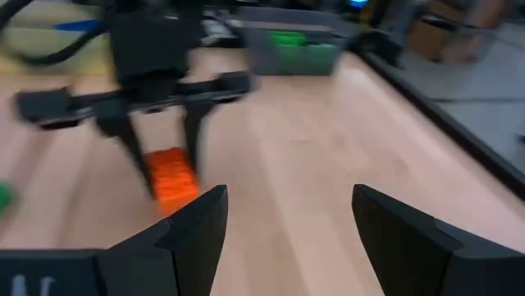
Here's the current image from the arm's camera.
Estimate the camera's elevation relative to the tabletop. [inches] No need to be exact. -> It's 8 in up.
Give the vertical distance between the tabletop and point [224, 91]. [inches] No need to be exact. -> Its height is 4 in.
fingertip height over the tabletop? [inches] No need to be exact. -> The drop is 5 in.
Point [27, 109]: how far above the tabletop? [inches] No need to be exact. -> Its height is 4 in.
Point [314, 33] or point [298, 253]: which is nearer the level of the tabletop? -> Point [298, 253] is lower.
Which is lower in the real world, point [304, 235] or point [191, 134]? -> It's point [304, 235].
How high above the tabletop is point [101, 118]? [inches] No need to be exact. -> It's 4 in up.
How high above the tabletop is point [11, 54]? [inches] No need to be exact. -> It's 1 in up.
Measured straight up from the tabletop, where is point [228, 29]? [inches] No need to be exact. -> It's 1 in up.
